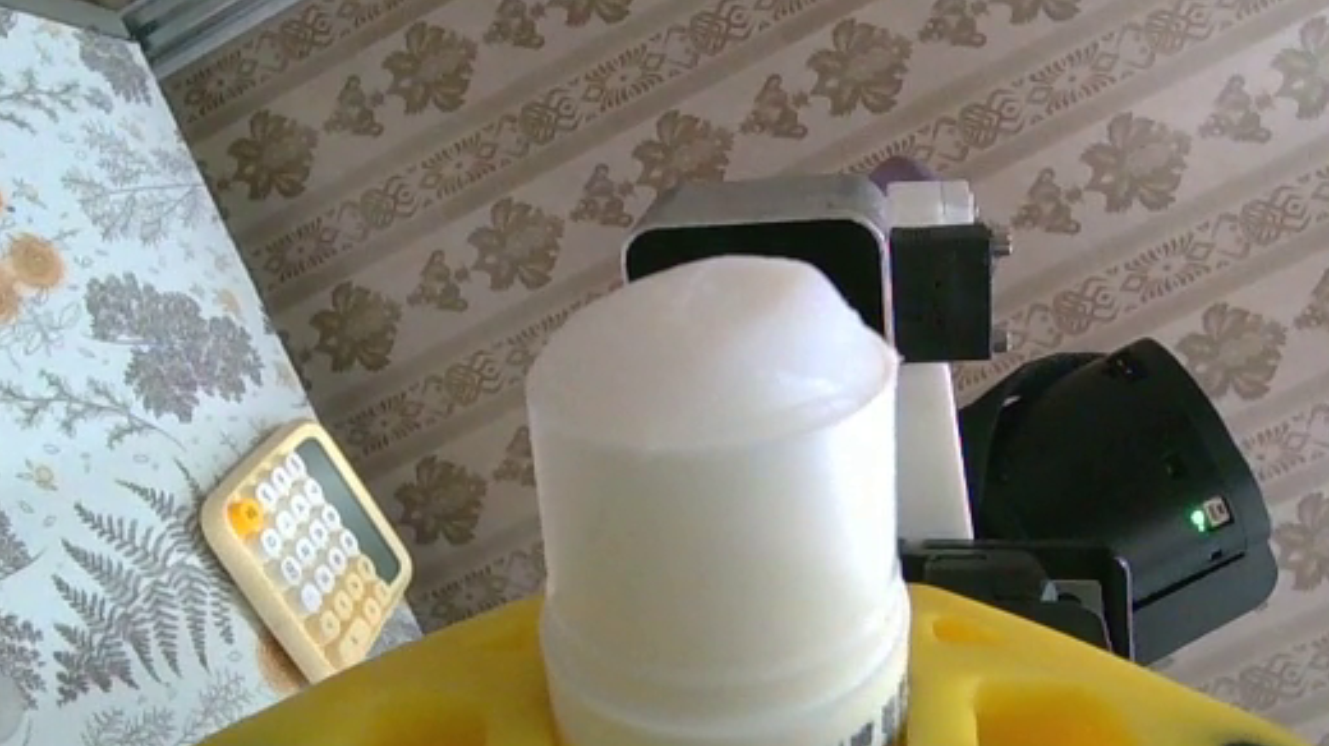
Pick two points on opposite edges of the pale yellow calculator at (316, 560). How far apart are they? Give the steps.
Physical size ≈ 12.6 cm
Endpoints: (249, 459), (372, 644)
Size in the image = √((372 - 249)² + (644 - 459)²) = 222 px
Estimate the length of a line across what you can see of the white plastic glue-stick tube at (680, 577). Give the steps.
Physical size ≈ 2.2 cm
Endpoints: (547, 584), (899, 567)
Size in the image = √((899 - 547)² + (584 - 567)²) = 352 px
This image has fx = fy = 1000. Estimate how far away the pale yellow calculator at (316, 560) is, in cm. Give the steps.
Depth = focal length · physical size / size in the image = 1000 · 12.6 / 222 = 56.8 cm
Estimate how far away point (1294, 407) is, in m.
0.66
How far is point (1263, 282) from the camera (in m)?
0.66
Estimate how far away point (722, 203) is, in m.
0.16
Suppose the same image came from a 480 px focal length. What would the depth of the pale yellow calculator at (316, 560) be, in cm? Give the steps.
Depth = focal length · physical size / size in the image = 480 · 12.6 / 222 = 27.2 cm
